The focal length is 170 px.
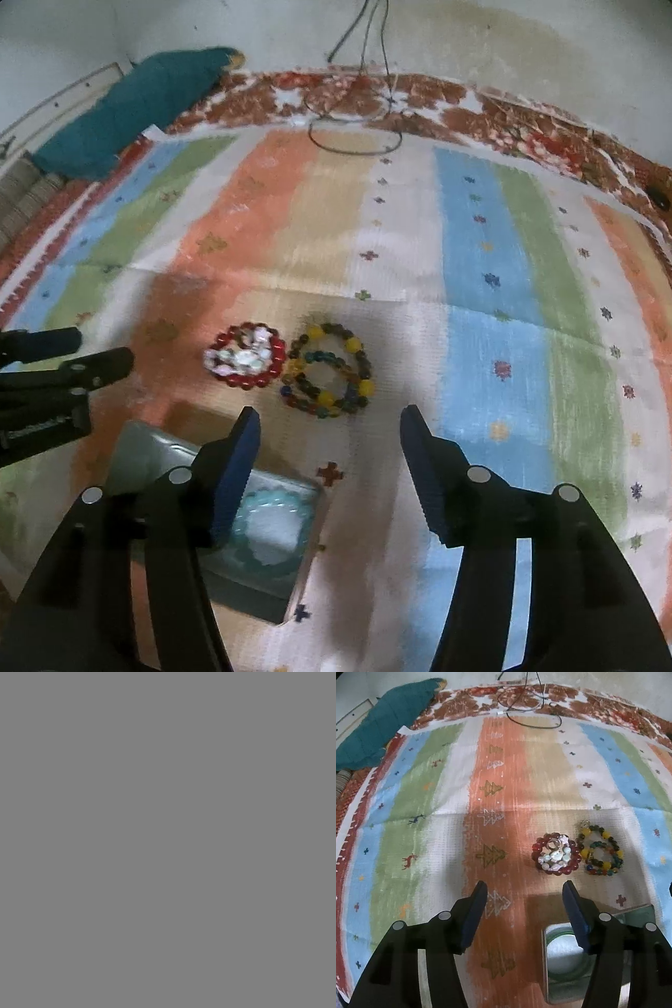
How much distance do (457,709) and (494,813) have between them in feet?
1.875

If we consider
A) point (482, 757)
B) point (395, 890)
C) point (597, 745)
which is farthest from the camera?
point (597, 745)

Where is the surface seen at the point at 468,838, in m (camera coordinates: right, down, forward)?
(-0.053, -0.003, 0.250)

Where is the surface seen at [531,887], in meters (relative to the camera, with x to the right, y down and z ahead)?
(0.036, 0.063, 0.214)

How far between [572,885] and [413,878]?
0.225 m

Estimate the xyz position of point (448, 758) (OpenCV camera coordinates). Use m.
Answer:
(-0.137, -0.193, 0.351)

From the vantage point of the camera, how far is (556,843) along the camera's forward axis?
9.52 inches

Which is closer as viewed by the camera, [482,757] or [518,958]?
[518,958]

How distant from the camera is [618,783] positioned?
0.295 meters

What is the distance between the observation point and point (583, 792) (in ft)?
0.935

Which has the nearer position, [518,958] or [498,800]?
[518,958]

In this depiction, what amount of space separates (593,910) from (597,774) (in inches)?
13.33

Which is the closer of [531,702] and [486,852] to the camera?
[486,852]

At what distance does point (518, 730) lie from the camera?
395mm

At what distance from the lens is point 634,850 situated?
22.4 centimetres

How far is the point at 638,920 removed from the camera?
5.63 inches

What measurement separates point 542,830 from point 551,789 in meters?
0.093

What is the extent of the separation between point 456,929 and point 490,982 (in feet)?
0.508

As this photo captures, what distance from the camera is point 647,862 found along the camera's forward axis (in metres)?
0.212

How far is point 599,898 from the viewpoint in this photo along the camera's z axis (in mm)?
201

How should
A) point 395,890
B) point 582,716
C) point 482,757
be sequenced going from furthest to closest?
1. point 582,716
2. point 482,757
3. point 395,890

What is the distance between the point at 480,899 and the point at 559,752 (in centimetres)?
37.4

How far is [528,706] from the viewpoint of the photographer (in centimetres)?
48.6
